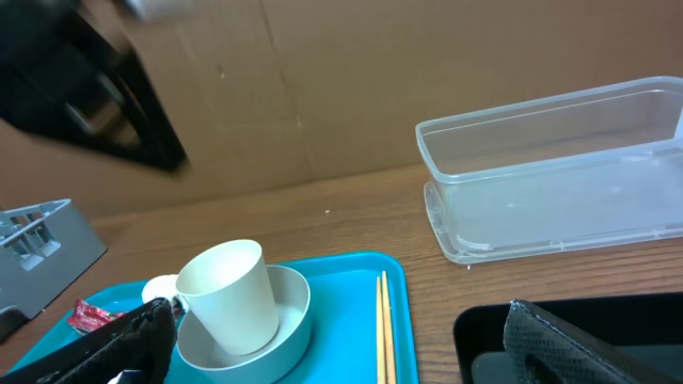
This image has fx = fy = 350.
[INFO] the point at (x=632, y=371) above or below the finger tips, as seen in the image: below
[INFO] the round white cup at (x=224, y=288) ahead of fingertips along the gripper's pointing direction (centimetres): 14.3
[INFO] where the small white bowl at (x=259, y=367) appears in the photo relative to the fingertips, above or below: below
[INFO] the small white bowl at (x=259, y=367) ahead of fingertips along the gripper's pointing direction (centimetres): 11.5
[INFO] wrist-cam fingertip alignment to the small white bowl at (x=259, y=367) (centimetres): 6.2 left, 16.6 down
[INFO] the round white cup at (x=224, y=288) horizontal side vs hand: left
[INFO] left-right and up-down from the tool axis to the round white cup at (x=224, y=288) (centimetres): 9.1 left, 11.2 down
